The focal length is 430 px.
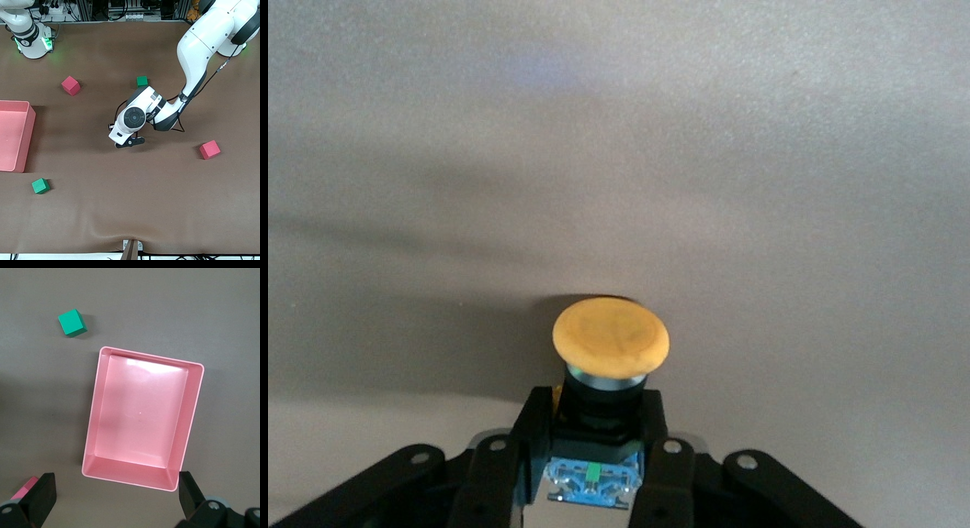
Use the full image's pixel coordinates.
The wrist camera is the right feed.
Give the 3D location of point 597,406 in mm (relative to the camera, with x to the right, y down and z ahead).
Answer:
(-8, 46, 143)

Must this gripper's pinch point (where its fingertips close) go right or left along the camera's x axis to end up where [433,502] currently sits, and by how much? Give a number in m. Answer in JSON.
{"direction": "left", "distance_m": 0.037}

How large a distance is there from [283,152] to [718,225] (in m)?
0.13

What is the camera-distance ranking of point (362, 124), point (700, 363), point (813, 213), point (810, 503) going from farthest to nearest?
point (700, 363) → point (813, 213) → point (362, 124) → point (810, 503)

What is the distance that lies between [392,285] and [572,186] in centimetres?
7.0

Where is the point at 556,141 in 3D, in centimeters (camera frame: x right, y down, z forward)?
(-2.0, -3.8, 12.7)

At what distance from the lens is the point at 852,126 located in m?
0.14

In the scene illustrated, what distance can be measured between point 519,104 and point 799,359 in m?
0.14

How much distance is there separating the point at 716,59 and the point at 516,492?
129 mm

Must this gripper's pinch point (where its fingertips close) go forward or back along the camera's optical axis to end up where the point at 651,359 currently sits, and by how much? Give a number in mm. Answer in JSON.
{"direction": "back", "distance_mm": 26}

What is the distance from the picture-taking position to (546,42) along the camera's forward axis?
0.12 meters

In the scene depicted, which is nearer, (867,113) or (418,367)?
(867,113)

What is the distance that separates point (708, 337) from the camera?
0.544ft

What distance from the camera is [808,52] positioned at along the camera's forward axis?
12.4cm

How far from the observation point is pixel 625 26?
11.6 cm

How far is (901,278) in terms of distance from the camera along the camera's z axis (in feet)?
0.54

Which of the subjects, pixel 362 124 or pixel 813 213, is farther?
pixel 813 213

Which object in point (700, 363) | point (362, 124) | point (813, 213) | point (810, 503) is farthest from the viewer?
point (700, 363)

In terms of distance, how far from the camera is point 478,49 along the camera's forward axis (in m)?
0.11

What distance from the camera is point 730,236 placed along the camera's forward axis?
0.15 meters

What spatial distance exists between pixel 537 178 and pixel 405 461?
86 mm

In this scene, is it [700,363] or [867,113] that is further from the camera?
[700,363]

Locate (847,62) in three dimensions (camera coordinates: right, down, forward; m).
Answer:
(0.068, -0.061, 0.126)

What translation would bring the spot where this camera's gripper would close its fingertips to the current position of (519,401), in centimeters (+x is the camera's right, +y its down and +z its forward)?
(-3.1, -0.9, 0.6)

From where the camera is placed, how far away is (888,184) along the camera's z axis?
5.72 inches

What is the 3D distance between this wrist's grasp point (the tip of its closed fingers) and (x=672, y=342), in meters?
0.04
